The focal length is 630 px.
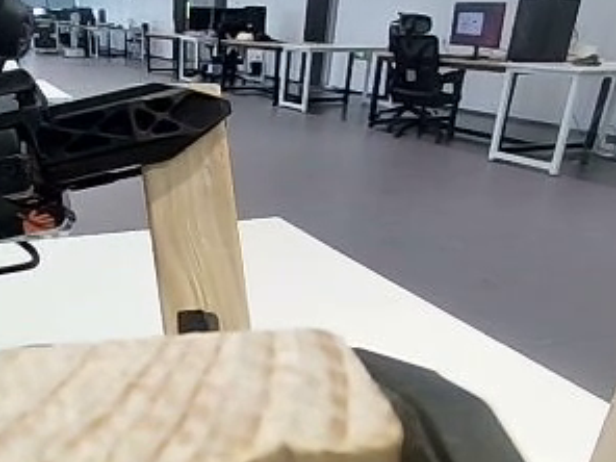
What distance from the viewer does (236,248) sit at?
0.257m

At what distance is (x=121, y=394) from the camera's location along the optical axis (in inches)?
2.59

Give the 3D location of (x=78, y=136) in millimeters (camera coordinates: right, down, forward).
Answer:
(-86, -36, 233)

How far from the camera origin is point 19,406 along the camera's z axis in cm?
6.3

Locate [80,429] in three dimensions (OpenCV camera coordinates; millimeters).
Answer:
(-23, 20, 61)

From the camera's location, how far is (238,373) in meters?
0.070

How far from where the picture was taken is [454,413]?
0.069 metres

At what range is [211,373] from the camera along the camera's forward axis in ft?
0.230

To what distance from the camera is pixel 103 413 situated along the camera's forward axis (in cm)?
6.3

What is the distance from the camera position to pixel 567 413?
50.3 cm

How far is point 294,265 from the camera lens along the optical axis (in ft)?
2.499
